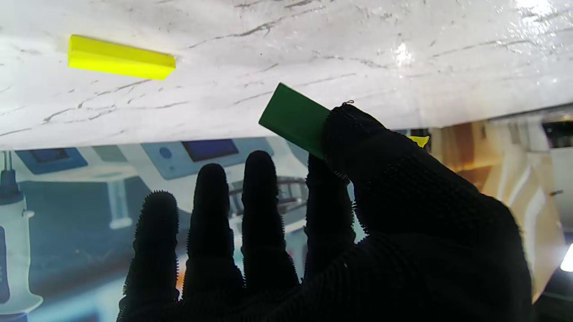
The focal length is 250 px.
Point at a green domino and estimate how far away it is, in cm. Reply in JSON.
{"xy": [292, 119], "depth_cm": 9.7}
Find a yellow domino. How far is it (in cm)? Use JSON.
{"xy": [119, 57], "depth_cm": 11.2}
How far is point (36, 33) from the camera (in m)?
0.10
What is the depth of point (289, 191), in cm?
67.4
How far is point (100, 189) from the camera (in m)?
0.49
